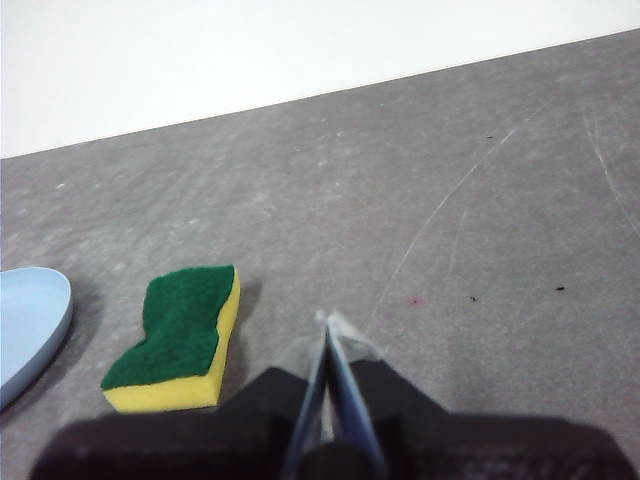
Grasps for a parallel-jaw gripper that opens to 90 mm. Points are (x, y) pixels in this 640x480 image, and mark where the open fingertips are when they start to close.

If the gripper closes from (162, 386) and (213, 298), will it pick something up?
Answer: No

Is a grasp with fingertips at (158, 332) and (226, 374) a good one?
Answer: No

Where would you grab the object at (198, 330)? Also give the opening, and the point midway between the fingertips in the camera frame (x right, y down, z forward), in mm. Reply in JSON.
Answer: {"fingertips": [[139, 336], [252, 313]], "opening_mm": 84, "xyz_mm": [-94, 61, 320]}

